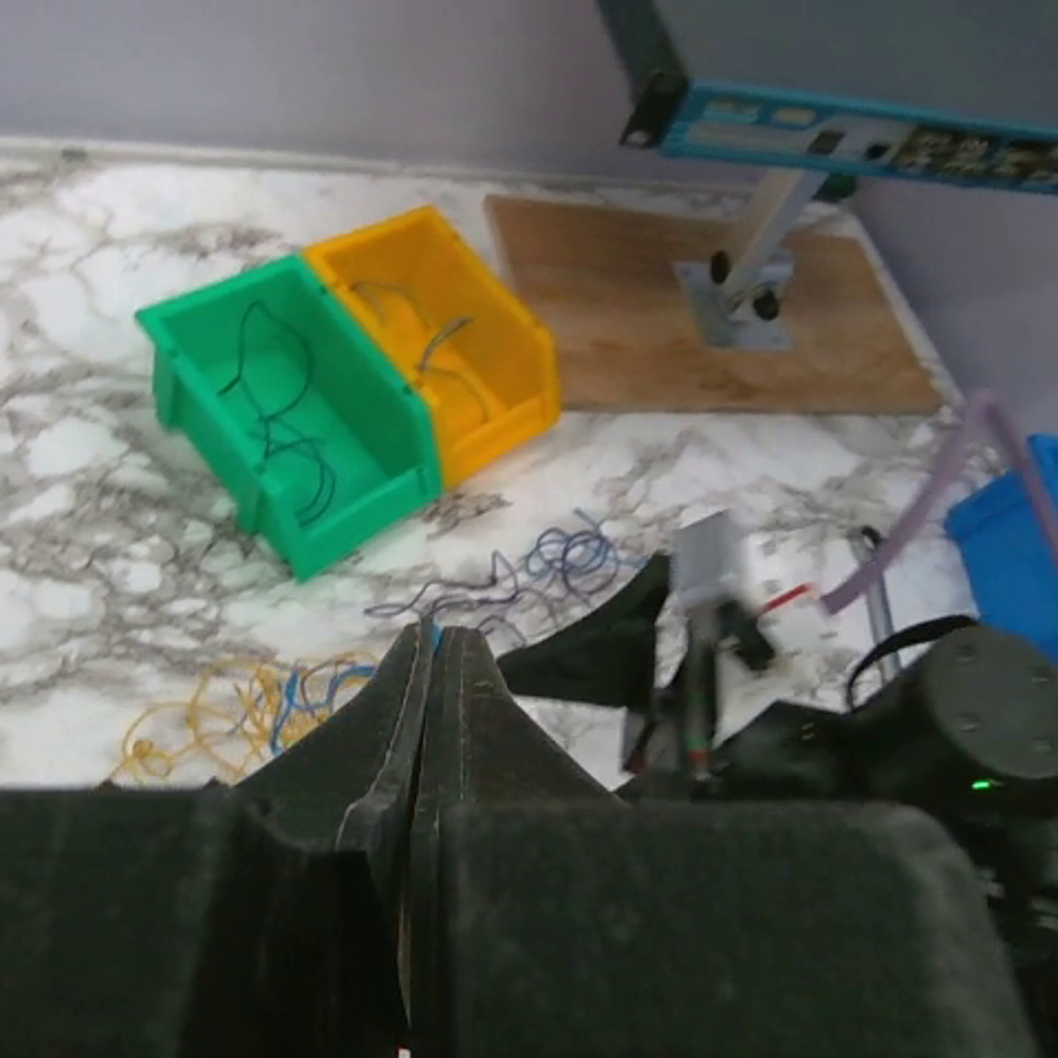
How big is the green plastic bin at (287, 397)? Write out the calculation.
Actual size ≈ 18.3 cm
Edges: (200, 290), (380, 530)
Size in pixels = √((380 − 200)² + (530 − 290)²) = 300 px
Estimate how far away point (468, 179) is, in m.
0.78
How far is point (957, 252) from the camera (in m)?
0.90
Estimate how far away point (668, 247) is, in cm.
80.7
